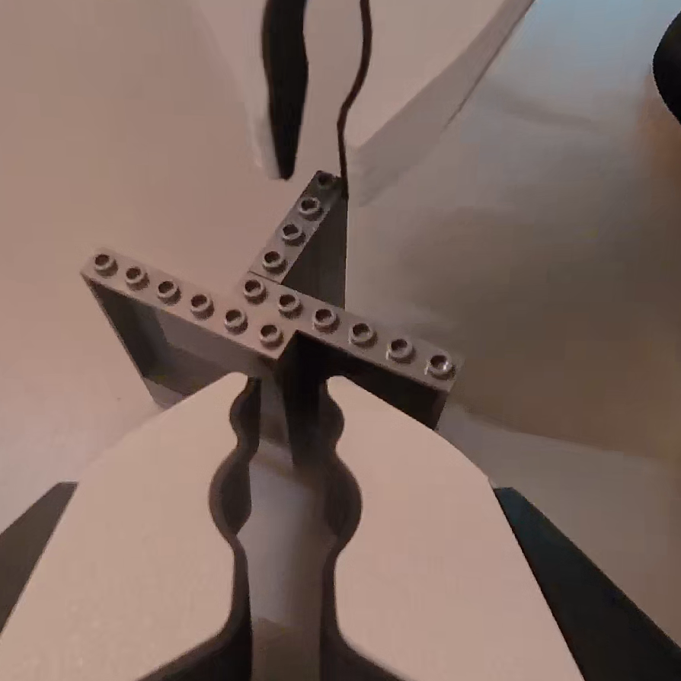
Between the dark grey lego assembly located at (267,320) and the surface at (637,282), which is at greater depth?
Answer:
the surface at (637,282)
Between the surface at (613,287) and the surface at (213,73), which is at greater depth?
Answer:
the surface at (213,73)
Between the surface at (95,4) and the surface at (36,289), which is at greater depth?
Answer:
the surface at (95,4)
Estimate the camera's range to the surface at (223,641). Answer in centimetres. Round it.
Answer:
6 cm
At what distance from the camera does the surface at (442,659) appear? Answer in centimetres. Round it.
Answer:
7 cm
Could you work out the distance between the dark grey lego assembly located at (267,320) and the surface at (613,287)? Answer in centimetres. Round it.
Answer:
13 cm
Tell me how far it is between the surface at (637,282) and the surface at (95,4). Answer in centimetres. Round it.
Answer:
25 cm
